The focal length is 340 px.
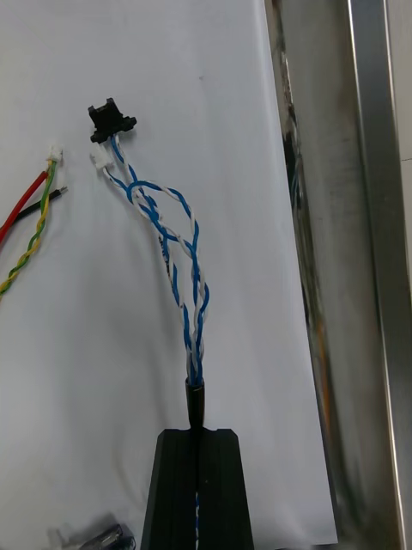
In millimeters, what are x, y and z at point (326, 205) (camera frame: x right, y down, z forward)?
(43, -23, 112)

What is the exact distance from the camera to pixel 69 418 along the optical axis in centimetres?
13.2

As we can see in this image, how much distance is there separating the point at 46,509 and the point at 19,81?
0.162 meters

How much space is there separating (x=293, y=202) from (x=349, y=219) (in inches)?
0.97

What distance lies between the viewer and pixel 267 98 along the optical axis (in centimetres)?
11.7

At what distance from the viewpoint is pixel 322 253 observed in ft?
0.400

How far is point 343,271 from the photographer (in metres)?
0.114

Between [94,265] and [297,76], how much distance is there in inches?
3.66

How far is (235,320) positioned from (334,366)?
0.141 feet

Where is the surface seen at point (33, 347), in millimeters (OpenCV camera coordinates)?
(-61, 27, 125)

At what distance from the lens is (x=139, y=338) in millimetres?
129

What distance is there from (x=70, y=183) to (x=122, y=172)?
18 mm

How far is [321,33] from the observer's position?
9.5 centimetres

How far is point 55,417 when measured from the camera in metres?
0.131

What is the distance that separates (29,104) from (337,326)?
5.15 inches

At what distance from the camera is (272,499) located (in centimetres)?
15.0

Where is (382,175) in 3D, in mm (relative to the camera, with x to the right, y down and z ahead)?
(53, -28, 97)

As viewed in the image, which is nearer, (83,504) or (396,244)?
(396,244)

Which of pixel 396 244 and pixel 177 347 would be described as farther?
pixel 177 347

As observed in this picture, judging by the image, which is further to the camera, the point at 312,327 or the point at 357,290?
the point at 312,327

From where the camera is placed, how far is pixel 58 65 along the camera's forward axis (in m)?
0.108
